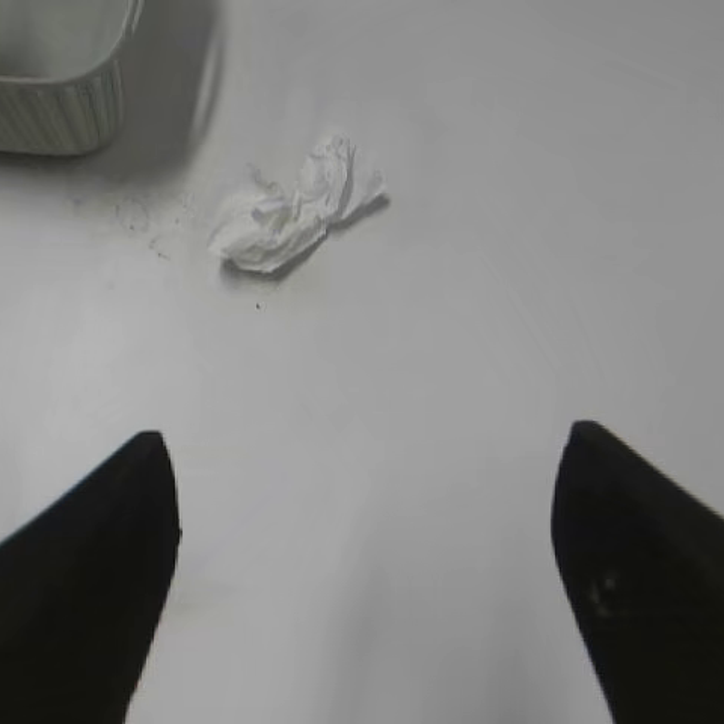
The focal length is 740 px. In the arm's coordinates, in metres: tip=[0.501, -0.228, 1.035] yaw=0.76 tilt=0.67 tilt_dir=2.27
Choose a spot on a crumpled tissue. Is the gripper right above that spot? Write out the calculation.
Crumpled tissue: at (299, 208)
Going straight down, the gripper lands at: (338, 508)
Error right in the picture ≈ -0.021 m
Error up in the picture ≈ 0.152 m
Picture right, in the arm's axes = (cos(yaw), sin(yaw)) = (cos(0.76), sin(0.76)) = (0.725, 0.689)
Picture up, in the arm's axes = (-sin(yaw), cos(yaw)) = (-0.689, 0.725)
Move = error right × picture right + error up × picture up = -0.021 × (0.725, 0.689) + 0.152 × (-0.689, 0.725) = (-0.120, 0.096) m
Goal = tip + move = (0.501, -0.228) + (-0.120, 0.096) = (0.381, -0.132) m
Distance to move = √((-0.120)² + 0.096²) = 0.154 m
Lined up (within 0.02 m)? 0.154 ≥ 0.02, so no
